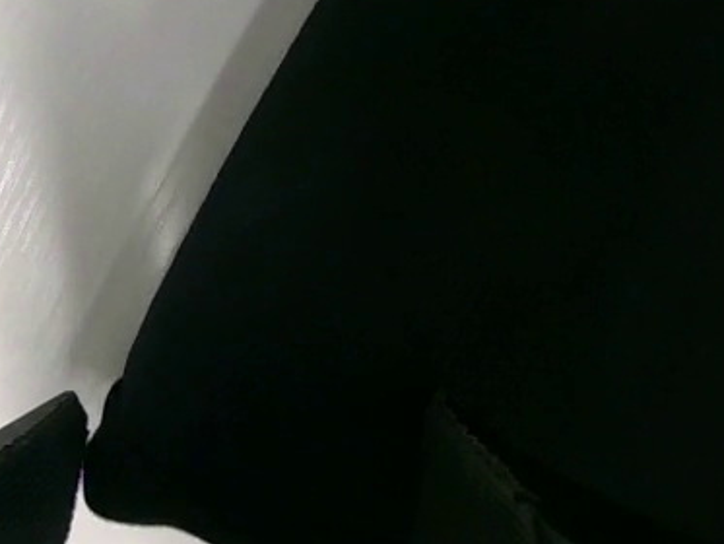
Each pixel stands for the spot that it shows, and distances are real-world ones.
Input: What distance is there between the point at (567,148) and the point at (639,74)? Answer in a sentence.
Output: The straight-line distance between the point at (567,148) and the point at (639,74) is 16 mm.
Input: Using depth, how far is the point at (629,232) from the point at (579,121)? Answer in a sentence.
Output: Measured point to point, the point at (629,232) and the point at (579,121) are 23 mm apart.
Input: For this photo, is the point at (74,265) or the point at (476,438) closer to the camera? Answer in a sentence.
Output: Weighing the point at (74,265) against the point at (476,438) for camera distance, the nearer is the point at (476,438).
